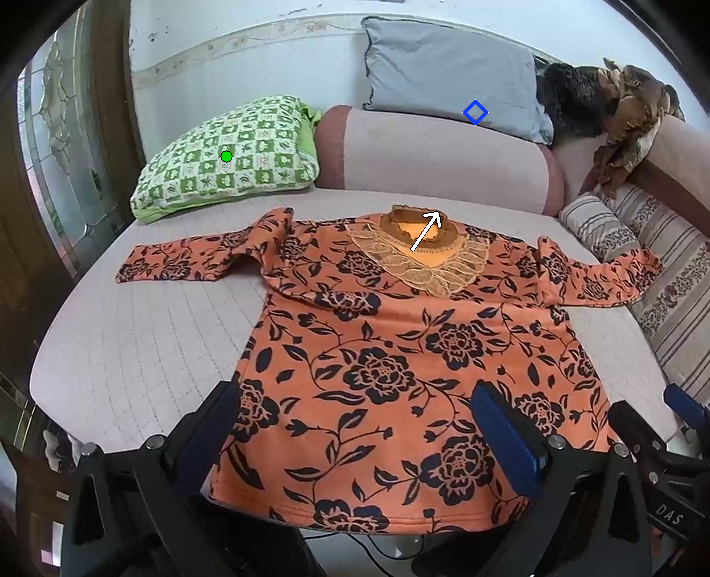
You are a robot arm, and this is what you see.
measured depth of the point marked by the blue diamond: 615 mm
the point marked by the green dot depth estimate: 502 mm
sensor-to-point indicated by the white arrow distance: 489 mm
